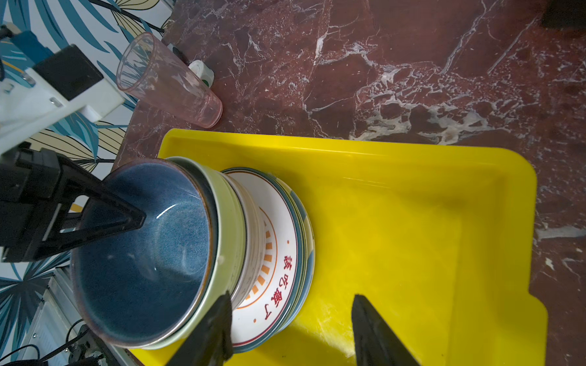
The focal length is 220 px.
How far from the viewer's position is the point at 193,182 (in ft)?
0.608

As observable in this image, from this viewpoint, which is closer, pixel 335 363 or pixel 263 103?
pixel 335 363

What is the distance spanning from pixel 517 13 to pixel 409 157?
229 mm

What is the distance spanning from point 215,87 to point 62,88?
0.294m

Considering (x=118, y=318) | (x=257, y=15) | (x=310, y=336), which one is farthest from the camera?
(x=257, y=15)

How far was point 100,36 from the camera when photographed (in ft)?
1.694

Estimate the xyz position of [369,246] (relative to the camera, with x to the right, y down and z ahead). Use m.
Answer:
(0.084, 0.065, 0.247)

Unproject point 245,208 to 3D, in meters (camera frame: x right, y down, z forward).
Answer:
(-0.045, 0.022, 0.210)

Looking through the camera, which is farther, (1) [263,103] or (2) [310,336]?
(1) [263,103]

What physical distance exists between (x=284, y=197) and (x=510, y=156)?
188mm

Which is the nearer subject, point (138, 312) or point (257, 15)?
point (138, 312)

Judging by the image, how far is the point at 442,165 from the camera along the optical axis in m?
0.154

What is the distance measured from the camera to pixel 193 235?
24.3 centimetres

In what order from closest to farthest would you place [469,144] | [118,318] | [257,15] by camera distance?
[118,318] < [469,144] < [257,15]

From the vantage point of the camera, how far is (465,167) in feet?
0.487

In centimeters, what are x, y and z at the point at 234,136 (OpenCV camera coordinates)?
(-6.5, -4.8, 24.2)

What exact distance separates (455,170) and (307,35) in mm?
306

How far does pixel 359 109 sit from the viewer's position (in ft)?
0.954

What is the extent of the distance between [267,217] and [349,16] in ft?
0.986

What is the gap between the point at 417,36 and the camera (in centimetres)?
27.8

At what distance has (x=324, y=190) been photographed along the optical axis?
0.927 ft

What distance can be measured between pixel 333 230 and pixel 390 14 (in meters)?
0.282

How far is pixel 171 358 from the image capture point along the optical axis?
2.48 inches
